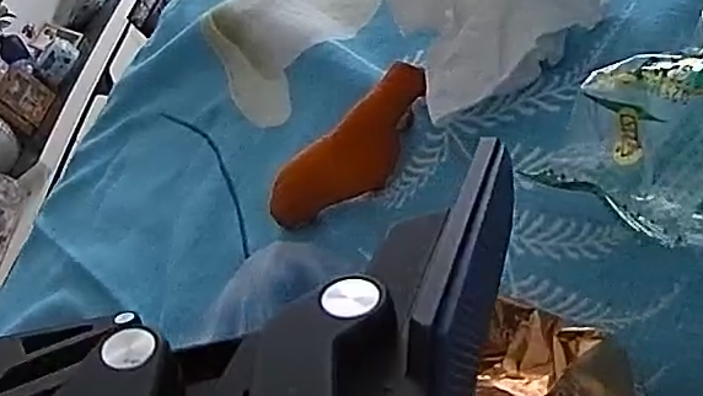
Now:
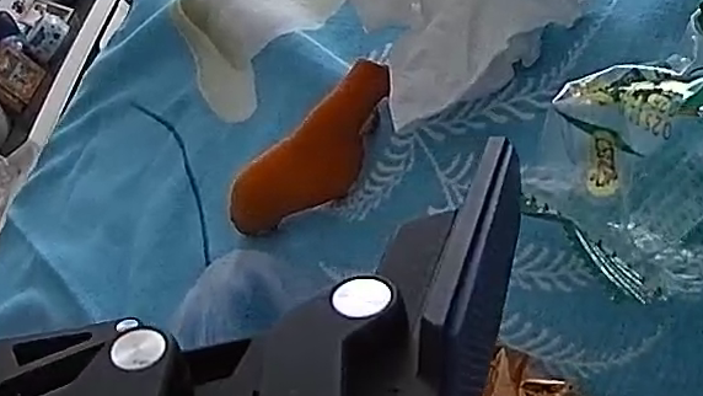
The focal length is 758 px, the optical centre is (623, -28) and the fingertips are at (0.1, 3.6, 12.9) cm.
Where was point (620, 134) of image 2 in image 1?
[643, 108]
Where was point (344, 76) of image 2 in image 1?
[379, 79]
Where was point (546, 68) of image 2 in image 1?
[570, 66]
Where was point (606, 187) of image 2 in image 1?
[630, 156]
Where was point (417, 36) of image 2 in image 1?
[450, 40]
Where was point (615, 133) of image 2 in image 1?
[638, 108]
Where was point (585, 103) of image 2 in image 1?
[610, 86]
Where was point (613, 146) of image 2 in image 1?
[637, 120]
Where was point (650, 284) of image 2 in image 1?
[672, 235]
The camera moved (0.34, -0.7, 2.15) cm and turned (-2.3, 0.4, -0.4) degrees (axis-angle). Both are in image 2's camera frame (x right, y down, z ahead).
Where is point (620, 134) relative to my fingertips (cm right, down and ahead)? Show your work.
In image 1: (643, 108)
Lens distortion: small
Without the rotation = (643, 108) rotated by (2.3, -0.4, 0.4) degrees = (637, 77)
Disparity in y = 77 - 134 = -57 px
Pixels from centre = 77 - (-28) = 105 px
Depth = (focal length · move down - pixels from centre · move ahead) / disparity = (758 · (-0.7) - 105 · 2.15) / (-57) = (-530.6 - 225.75) / (-57) = -756.35 / (-57) = 13.3 cm
Right of the camera = (x - centre x) · depth / focal length = (620 - 623) · 13.3 / 758 = -0.1 cm
Down from the camera = (y - centre y) · depth / focal length = (134 - (-28)) · 13.3 / 758 = 2.8 cm
From the fingertips = (right, down, depth) - fingertips = (-0.1, 2.8, 13.3) - (0.1, 3.6, 12.9) = (-0.2, -0.8, 0.4) cm
Between the fingers? maybe
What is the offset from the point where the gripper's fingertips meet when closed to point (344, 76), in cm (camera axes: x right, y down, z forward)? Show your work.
In image 1: (379, 79)
Lens distortion: too large to triangulate
Depth ≈ 22.2 cm
Right of the camera ≈ -8.6 cm
Down from the camera ≈ 3.2 cm
From the fingertips = (right, down, depth) - fingertips = (-8.6, 3.2, 22.2) - (0.1, 3.6, 12.9) = (-8.7, -0.4, 9.3) cm
Between the fingers? no
